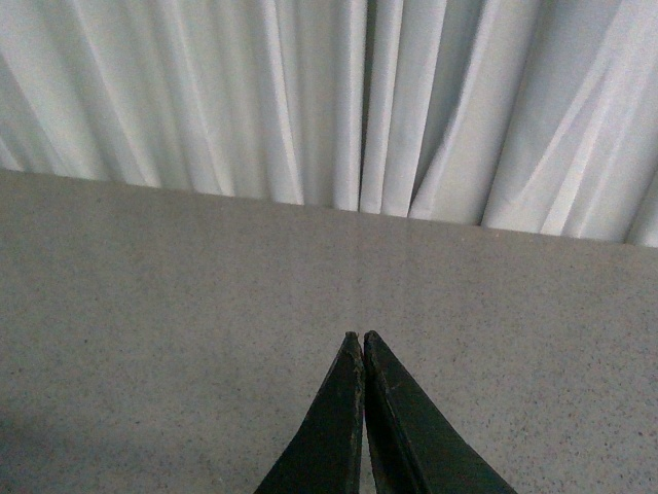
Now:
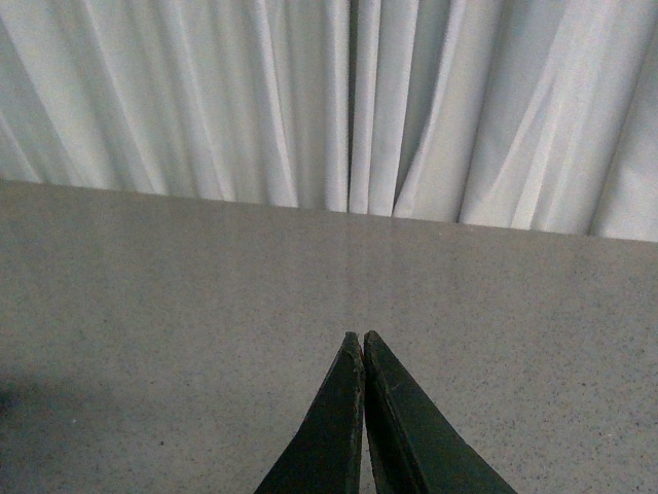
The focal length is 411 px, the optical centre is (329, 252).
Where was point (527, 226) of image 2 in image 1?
[559, 232]
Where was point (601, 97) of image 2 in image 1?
[656, 90]
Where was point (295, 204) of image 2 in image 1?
[301, 201]
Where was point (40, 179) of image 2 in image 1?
[20, 168]
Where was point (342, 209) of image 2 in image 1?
[353, 208]
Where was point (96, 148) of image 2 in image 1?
[82, 138]
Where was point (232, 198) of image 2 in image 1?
[231, 192]
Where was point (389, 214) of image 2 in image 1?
[404, 215]
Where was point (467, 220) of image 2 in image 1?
[491, 224]
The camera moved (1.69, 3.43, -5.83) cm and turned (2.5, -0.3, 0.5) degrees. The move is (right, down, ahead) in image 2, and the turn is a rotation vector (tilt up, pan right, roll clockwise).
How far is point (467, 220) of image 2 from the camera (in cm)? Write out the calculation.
In image 1: (491, 224)
Lens distortion: small
With the camera's turn undone = (491, 224) rotated by (-2.5, 0.3, -0.5) degrees = (493, 241)
Shift in x = 493 - 467 = 26 px
Pixels from centre = 493 - 329 = 164 px
Depth = (focal length * move right - pixels from centre * move ahead) / shift = (411 * 1.69 - 164 * (-5.83)) / 26 = (694.59 - (-956.12)) / 26 = 1650.71 / 26 = 63.5 cm
